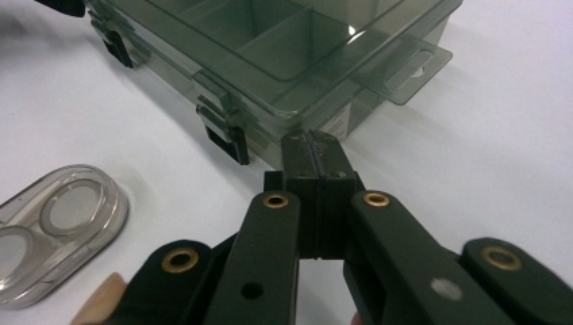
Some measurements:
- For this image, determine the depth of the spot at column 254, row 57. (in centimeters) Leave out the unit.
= 11.9
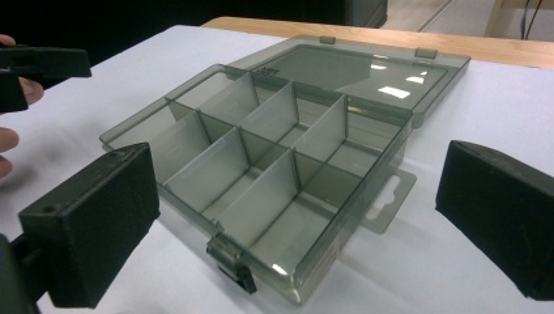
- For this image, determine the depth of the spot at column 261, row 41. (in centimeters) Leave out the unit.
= 41.2
